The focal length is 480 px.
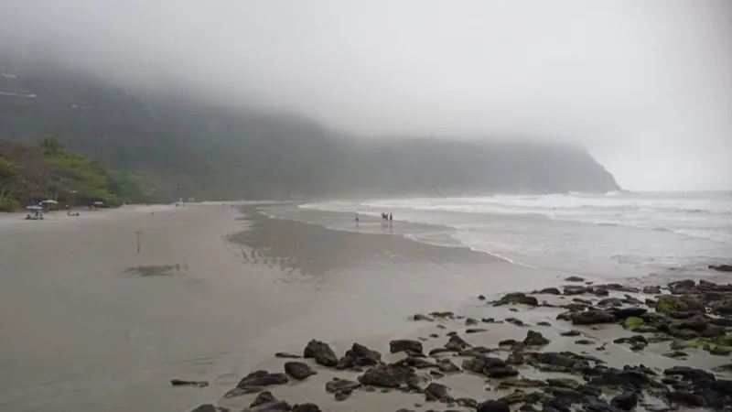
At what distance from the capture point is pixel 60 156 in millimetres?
68750

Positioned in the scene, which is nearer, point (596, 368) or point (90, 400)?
point (90, 400)

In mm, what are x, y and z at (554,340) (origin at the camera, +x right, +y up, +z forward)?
(3585, -2544, 9188)

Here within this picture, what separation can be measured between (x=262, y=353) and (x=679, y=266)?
1663cm

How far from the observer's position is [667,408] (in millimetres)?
6031

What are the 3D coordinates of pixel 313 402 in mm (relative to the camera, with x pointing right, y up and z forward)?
(-682, -2543, 6273)

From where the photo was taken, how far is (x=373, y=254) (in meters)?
21.5

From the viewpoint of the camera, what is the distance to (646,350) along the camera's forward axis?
8.62 meters

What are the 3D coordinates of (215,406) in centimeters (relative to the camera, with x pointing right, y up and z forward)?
(-188, -251, 604)

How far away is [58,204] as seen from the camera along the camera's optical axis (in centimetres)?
5225

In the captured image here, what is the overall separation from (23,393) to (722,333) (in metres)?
11.7

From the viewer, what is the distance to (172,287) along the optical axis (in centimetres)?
1343

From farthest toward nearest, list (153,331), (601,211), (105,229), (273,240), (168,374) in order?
(601,211) > (105,229) > (273,240) > (153,331) > (168,374)

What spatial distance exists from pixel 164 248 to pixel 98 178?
51.4 meters

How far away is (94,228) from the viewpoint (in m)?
31.0

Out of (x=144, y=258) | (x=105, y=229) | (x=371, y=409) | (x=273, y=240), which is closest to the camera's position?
(x=371, y=409)

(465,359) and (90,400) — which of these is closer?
(90,400)

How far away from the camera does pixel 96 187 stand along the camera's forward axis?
204 ft

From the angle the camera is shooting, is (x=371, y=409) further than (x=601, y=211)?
No

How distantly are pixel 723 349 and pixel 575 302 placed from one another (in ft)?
13.9

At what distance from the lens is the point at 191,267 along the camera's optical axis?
1692 centimetres

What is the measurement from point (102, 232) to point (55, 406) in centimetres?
2579

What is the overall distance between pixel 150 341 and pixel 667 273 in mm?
16506
